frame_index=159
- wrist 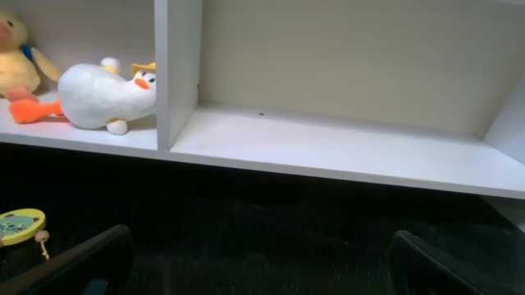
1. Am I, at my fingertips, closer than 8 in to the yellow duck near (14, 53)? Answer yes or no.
No
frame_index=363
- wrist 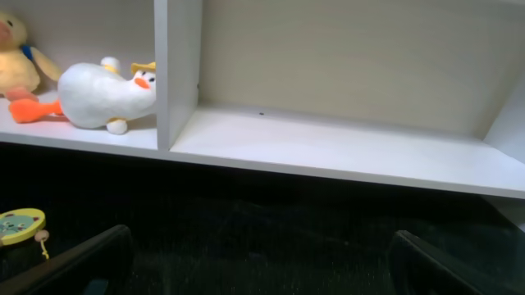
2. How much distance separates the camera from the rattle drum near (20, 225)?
11.0 in
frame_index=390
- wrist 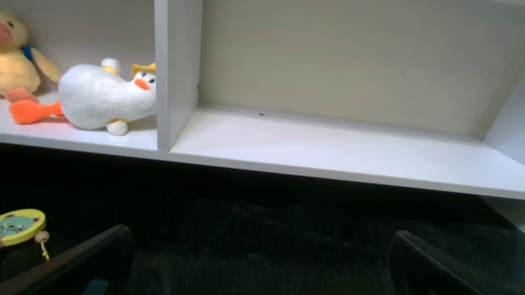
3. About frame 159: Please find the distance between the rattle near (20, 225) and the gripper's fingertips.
12.4 in
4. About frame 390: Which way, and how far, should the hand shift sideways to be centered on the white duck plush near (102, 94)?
Left: 7.0 in
